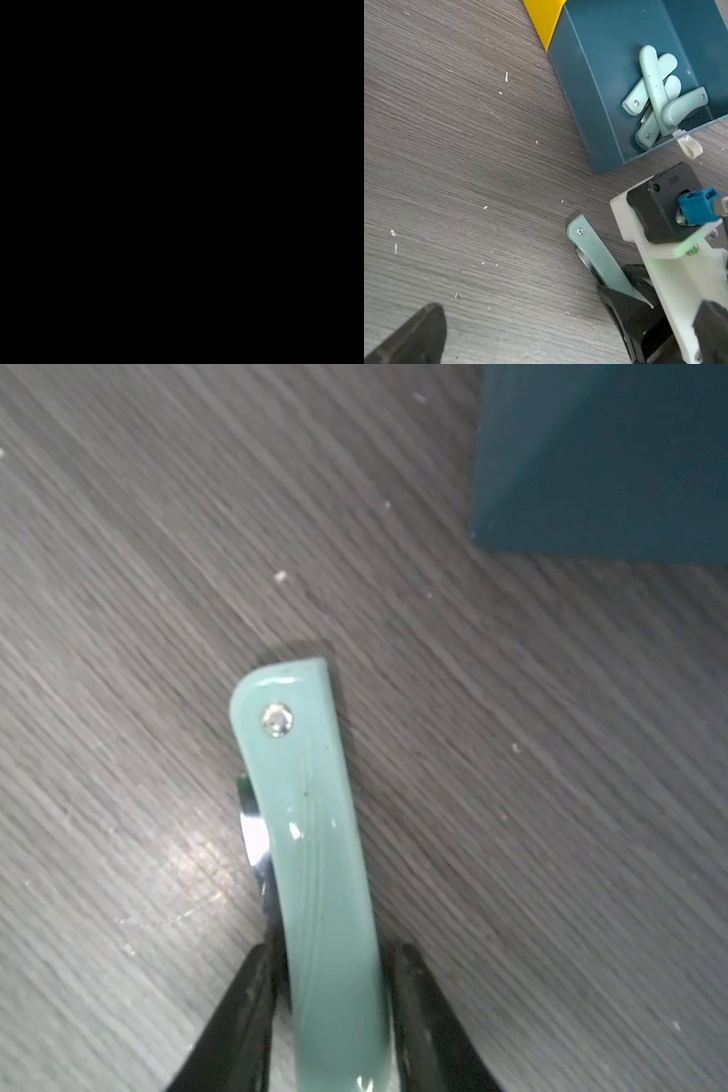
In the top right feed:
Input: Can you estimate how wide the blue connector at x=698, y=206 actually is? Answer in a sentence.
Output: A grasp on the blue connector at x=698, y=206 requires a jaw opening of about 0.6 inches.
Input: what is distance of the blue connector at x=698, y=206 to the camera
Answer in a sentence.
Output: Along the camera's viewing axis, the blue connector at x=698, y=206 is 5.2 inches out.
